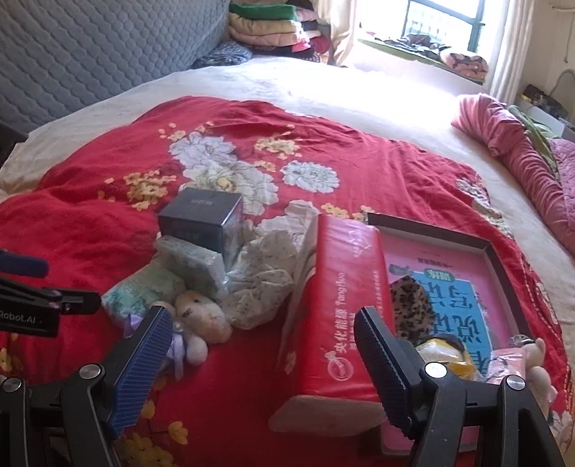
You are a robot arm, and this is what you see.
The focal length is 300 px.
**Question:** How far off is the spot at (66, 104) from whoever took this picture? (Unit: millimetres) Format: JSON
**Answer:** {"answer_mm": 607}

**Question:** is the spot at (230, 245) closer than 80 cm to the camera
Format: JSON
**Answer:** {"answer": true}

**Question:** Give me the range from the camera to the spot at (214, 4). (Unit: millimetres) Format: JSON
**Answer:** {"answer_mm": 1307}

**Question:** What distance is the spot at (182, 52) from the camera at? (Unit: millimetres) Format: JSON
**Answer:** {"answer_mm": 1135}

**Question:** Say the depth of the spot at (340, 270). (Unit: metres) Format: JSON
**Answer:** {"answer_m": 0.229}

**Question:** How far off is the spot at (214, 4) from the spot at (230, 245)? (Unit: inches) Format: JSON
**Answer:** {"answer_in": 66.6}

